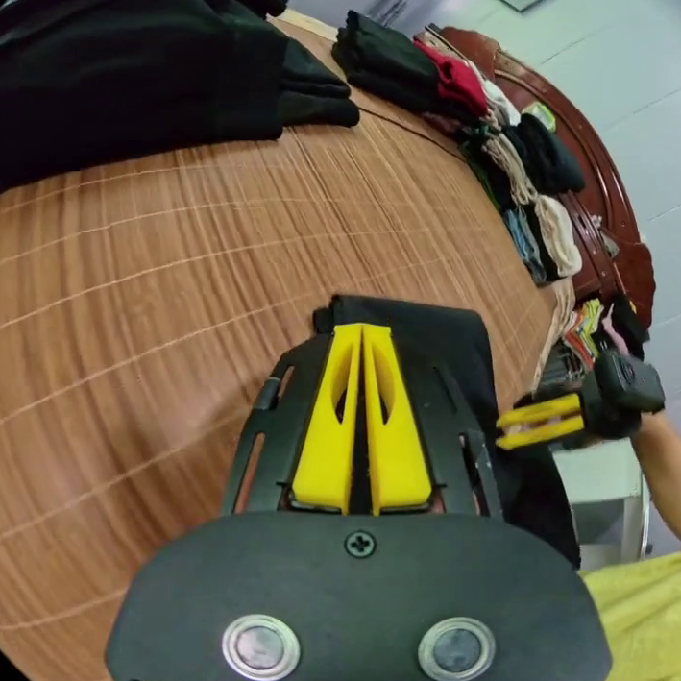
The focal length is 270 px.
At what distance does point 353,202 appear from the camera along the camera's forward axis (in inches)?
16.59

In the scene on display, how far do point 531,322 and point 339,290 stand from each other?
76.5 cm

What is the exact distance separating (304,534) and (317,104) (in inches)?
24.13

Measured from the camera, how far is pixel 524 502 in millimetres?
434

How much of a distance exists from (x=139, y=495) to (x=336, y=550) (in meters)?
0.216

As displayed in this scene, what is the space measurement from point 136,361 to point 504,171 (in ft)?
4.753

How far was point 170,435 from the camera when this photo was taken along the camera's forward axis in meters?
0.195

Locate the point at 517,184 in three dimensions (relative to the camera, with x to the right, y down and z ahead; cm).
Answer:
(79.6, -70.9, 95.1)

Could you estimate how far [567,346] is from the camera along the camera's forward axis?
47.09 inches

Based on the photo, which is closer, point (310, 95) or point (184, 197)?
point (184, 197)

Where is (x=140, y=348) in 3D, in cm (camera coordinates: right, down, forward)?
(-17.4, 0.7, 20.1)

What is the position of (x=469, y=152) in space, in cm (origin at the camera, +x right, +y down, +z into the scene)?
(61.9, -92.3, 104.7)

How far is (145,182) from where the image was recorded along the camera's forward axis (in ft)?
0.764

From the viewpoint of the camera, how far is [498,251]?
80.5 centimetres

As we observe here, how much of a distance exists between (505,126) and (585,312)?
1.110 meters

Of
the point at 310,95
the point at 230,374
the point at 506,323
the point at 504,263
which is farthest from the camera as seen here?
the point at 504,263

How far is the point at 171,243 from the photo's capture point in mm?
239

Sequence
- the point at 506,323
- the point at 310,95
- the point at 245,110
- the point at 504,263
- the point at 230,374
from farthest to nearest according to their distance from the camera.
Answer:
the point at 504,263 > the point at 506,323 > the point at 310,95 > the point at 245,110 > the point at 230,374

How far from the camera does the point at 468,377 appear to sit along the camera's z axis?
36.2 cm

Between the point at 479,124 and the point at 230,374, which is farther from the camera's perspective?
the point at 479,124

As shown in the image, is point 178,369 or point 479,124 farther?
point 479,124

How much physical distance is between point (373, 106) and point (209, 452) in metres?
0.932

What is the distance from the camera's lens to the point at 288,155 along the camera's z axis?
1.216ft
